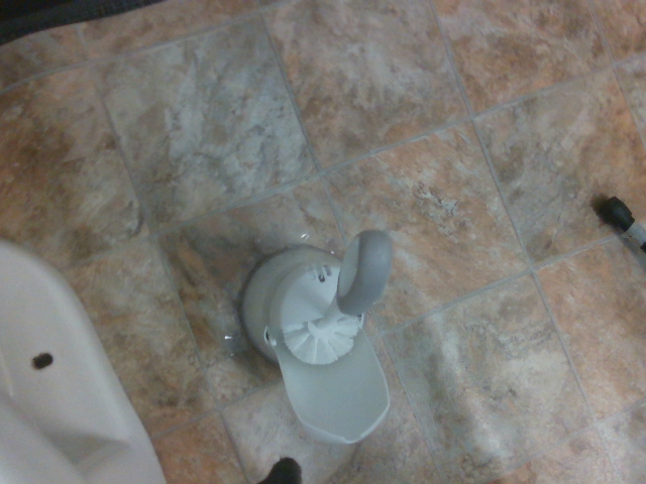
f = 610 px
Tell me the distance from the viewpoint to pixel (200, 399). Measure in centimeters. Roughly 56.5cm.
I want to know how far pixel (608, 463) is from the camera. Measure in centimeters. Roughly 63.5cm.
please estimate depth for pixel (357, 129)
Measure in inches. Roughly 24.0in.
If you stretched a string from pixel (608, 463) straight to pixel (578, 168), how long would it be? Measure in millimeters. Roughly 306mm.
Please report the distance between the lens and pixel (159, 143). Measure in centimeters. Roughly 57.3cm.
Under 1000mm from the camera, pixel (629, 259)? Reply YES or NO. YES.
